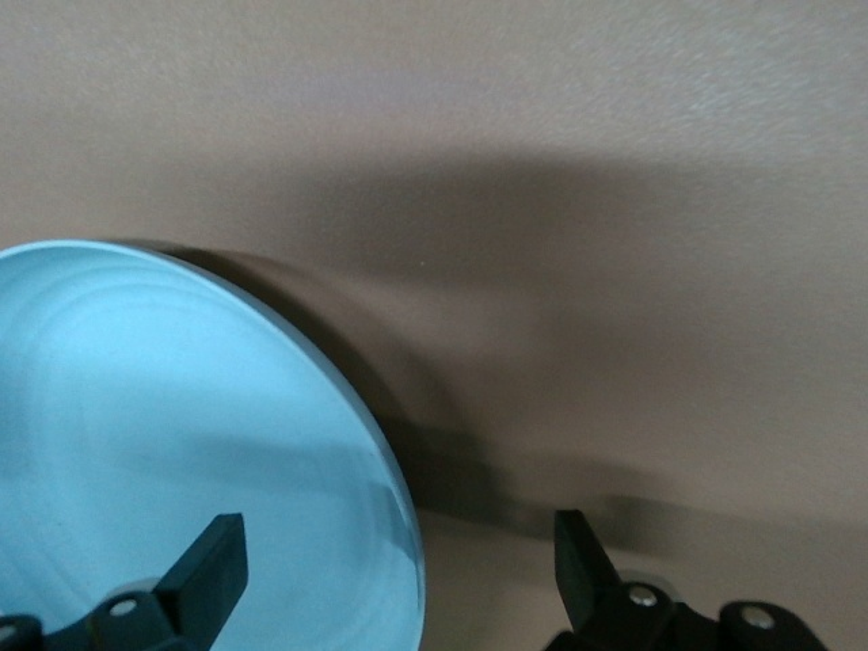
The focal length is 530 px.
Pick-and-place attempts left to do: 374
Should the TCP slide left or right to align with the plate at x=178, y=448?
left
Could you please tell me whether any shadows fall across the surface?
Yes, they do.
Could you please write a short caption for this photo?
A light blue dish rests on a brownish surface, with black gripper fingers at the bottom edge.
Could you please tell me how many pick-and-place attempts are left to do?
There are 374 pick-and-place attempts left to do.
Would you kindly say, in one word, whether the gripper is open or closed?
Open
